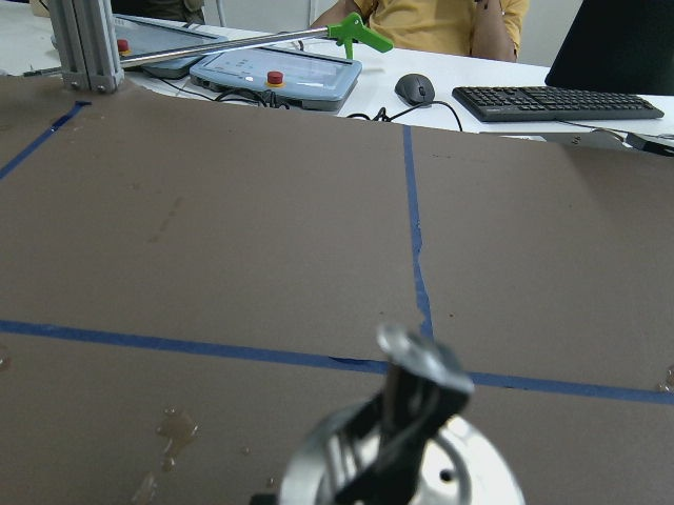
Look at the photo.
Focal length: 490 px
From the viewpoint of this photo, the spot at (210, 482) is 10.3 inches away.
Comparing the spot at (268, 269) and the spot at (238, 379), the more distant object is the spot at (268, 269).
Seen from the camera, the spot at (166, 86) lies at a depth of 35.6 inches.
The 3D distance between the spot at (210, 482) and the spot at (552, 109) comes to 37.6 inches.
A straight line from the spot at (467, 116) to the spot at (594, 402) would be 28.5 inches long.
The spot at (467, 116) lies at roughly 37.4 inches from the camera.
